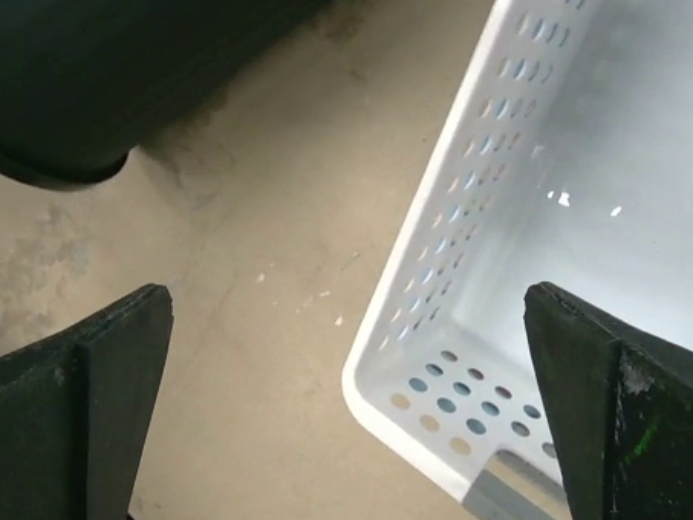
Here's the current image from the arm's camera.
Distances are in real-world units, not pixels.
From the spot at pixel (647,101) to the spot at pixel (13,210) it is 55.4 cm.
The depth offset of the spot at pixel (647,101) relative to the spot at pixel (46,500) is 15.8 cm.
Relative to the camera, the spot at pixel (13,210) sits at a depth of 57.4 cm.
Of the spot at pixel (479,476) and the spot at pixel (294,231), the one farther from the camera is the spot at pixel (294,231).
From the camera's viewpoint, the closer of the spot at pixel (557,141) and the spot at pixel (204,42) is the spot at pixel (557,141).
